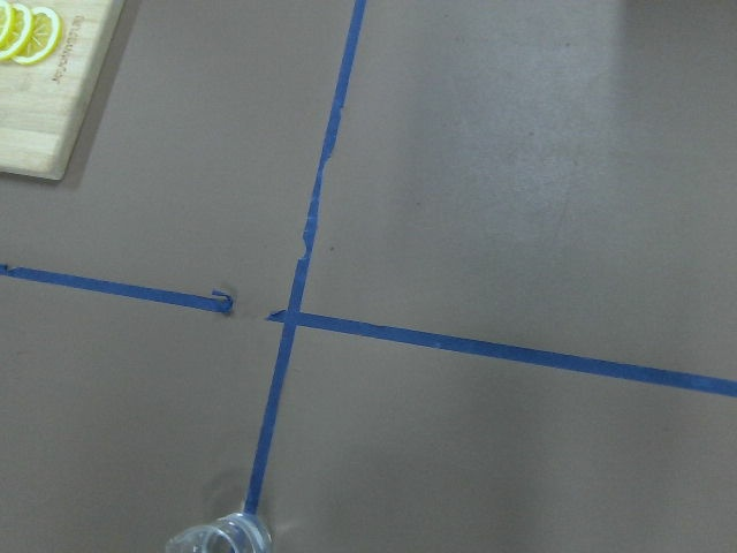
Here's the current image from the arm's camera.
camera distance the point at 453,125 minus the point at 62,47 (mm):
-68
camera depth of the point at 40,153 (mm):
461
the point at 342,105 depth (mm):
438
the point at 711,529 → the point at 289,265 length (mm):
330
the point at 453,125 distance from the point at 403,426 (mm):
231
